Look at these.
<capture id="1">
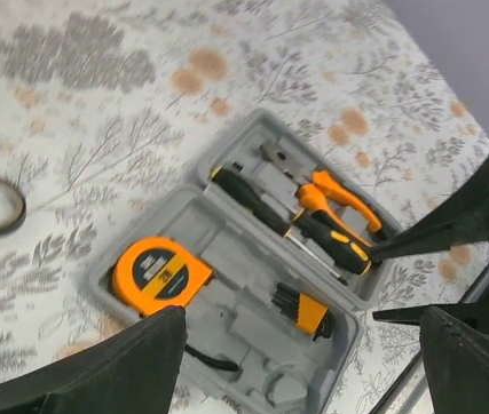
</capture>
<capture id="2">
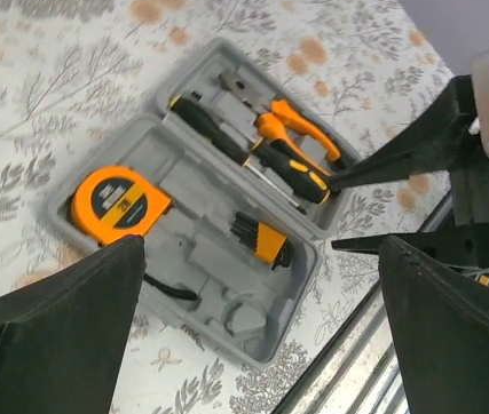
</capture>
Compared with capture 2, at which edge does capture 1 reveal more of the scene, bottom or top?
top
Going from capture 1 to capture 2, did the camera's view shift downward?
yes
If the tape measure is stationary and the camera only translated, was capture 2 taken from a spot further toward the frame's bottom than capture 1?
yes
